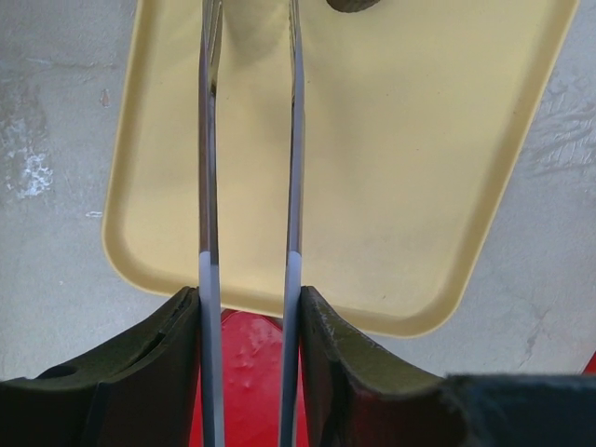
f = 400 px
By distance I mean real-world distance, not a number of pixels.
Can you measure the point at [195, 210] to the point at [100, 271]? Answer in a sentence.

The Euclidean distance from the point at [195, 210] to the point at [100, 271] measures 68 mm.

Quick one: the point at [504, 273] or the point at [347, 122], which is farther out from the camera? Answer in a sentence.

Ranking the point at [347, 122] and the point at [504, 273] by depth, the farther comes out as the point at [504, 273].

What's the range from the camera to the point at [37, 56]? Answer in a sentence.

The distance between the lens and the point at [37, 56] is 196 mm.

